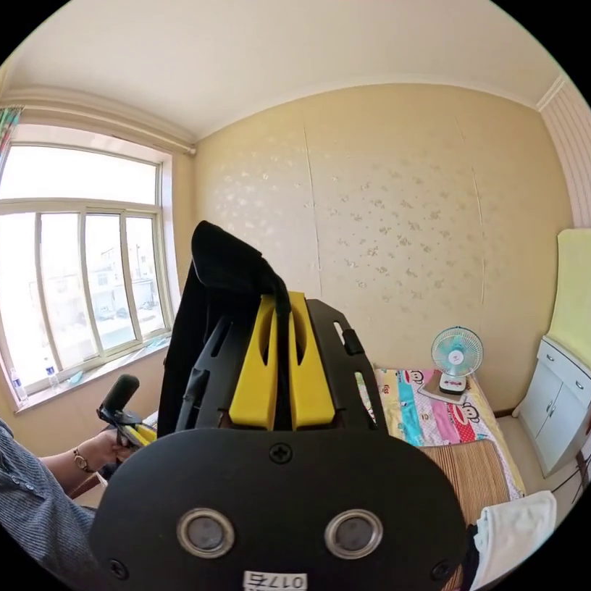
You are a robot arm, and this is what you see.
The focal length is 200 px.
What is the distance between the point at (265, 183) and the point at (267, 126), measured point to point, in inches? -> As the crow flies, the point at (265, 183) to the point at (267, 126) is 26.0 inches.
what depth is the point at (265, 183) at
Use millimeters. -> Looking through the camera, the point at (265, 183) is about 1718 millimeters away.
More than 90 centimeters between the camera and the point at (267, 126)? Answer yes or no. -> yes
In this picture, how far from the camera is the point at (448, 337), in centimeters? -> The camera is separated from the point at (448, 337) by 109.3 centimeters.
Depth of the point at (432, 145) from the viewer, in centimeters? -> The camera sees the point at (432, 145) at a depth of 114.2 centimeters.
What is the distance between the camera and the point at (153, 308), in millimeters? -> Seen from the camera, the point at (153, 308) lies at a depth of 1876 millimeters.
